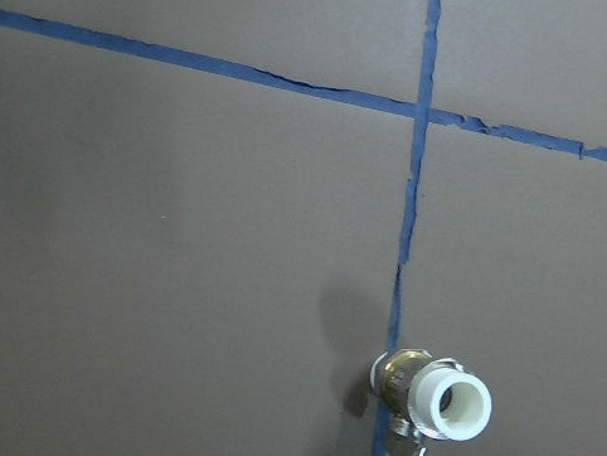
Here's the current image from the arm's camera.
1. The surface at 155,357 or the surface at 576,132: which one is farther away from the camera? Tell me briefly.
the surface at 576,132
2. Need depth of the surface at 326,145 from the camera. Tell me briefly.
Its depth is about 381 mm.
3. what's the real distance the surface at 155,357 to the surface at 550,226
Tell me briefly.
Estimated: 279 mm.
